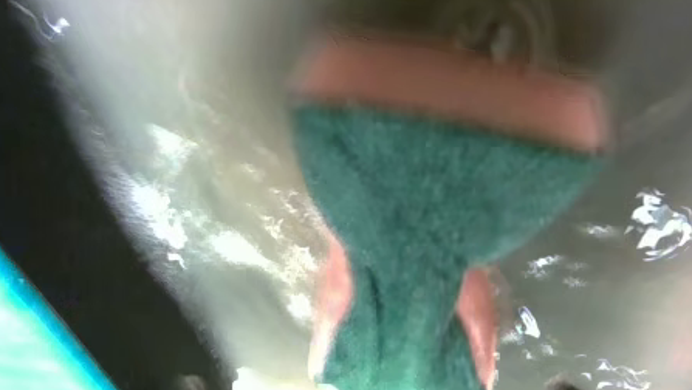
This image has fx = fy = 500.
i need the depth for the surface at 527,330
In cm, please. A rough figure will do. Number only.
15
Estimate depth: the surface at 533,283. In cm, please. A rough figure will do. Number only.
13
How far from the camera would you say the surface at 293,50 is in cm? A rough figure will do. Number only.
11
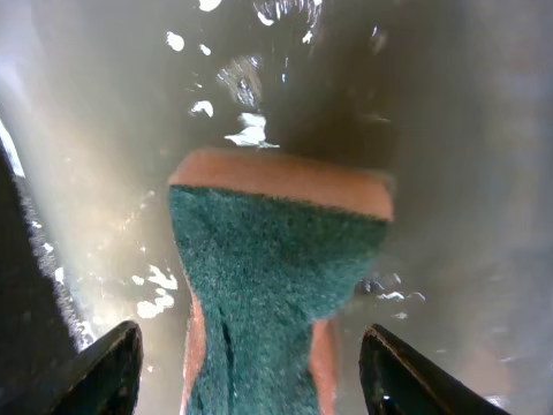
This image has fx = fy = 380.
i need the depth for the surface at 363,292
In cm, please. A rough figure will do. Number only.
12
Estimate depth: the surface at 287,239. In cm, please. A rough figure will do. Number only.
9
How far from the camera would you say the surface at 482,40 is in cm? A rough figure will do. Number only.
9
